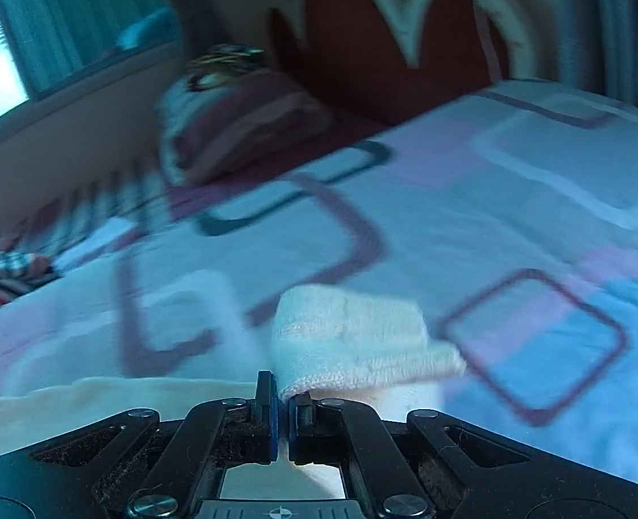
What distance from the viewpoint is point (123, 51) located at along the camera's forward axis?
1.77m

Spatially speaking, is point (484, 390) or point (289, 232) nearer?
point (484, 390)

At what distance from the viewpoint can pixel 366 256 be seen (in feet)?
1.17

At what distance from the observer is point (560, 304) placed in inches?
10.26

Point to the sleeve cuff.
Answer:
(355, 341)

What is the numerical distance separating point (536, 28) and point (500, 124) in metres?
0.36

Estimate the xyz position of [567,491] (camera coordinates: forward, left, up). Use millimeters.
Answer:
(54, -42, -37)

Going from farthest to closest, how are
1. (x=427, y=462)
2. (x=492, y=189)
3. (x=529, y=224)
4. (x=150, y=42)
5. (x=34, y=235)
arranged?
(x=150, y=42) > (x=34, y=235) > (x=492, y=189) > (x=529, y=224) > (x=427, y=462)

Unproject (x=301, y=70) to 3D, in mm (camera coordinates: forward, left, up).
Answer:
(1621, 61, 776)

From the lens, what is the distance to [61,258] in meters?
1.03

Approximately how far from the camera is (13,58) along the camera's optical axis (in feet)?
4.61

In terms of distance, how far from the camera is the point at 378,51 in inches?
43.90

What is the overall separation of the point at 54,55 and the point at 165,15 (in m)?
0.61

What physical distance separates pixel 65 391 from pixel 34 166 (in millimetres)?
1775

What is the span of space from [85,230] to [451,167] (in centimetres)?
125.1

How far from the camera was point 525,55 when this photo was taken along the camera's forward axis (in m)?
0.67

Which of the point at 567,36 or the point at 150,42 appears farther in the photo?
the point at 150,42

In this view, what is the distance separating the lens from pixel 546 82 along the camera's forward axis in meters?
0.58
